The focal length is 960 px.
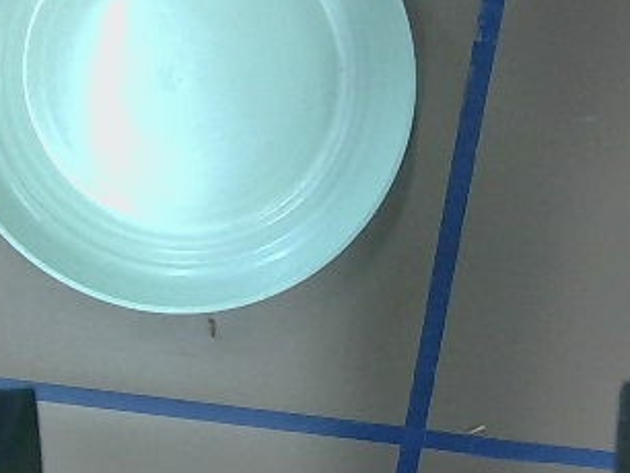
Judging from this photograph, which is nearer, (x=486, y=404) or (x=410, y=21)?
(x=410, y=21)

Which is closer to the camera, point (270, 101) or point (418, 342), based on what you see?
point (270, 101)

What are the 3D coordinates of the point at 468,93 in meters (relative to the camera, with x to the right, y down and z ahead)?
(0.066, -0.062, 0.418)

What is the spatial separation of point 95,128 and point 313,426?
0.18 m

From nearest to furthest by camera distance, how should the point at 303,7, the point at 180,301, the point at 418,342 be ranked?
the point at 303,7, the point at 180,301, the point at 418,342

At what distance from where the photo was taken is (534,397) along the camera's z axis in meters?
0.47

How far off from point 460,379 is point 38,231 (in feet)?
0.68

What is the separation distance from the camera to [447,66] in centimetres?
41.4

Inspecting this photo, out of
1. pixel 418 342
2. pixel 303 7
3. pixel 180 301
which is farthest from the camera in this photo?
pixel 418 342

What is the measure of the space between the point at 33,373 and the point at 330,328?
144 millimetres

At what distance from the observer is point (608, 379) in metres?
0.47

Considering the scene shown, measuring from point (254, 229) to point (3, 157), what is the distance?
0.11m

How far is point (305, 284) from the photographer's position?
448 millimetres

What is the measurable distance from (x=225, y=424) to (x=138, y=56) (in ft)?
0.60

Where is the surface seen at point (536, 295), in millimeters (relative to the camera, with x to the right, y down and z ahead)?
(101, 27, 451)

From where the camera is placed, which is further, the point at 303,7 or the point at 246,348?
the point at 246,348

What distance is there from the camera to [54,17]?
15.58 inches

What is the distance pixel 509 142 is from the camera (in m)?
0.43

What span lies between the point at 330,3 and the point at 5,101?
0.474 ft

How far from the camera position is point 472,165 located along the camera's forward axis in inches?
16.89

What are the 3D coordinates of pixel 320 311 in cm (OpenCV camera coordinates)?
(0.2, 3.5, 45.2)

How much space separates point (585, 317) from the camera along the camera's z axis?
1.493 ft

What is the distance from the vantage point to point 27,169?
1.352 feet
